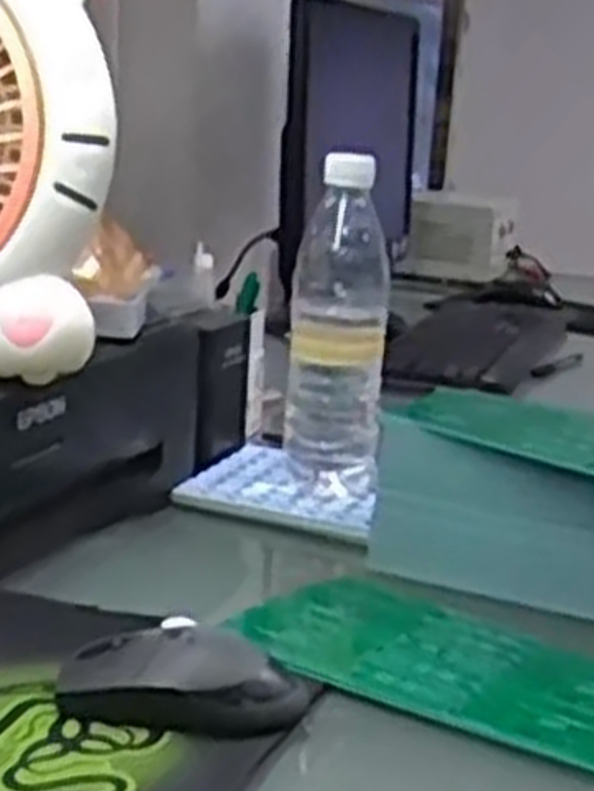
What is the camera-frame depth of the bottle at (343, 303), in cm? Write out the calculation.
Opposite edges: (356, 151), (338, 494)
Real size across the view ≈ 23.2 cm
Size in the image = √((356 - 338)² + (494 - 151)²) = 343 px
Focal length ≈ 1290 px
Distance = focal length × real size / size in the image = 1290 × 23.2 / 343 = 87.3 cm
